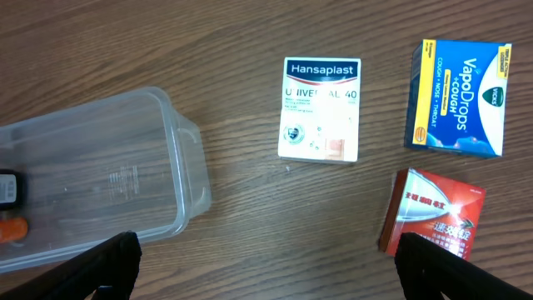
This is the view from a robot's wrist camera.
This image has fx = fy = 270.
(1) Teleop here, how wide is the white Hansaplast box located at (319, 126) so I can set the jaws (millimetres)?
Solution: about 78 millimetres
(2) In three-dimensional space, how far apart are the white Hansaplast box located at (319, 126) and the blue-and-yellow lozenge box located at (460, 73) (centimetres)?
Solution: about 15.0 centimetres
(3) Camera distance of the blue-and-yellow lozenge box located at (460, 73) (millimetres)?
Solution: about 268 millimetres
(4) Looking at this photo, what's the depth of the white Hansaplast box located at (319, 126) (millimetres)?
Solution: about 276 millimetres
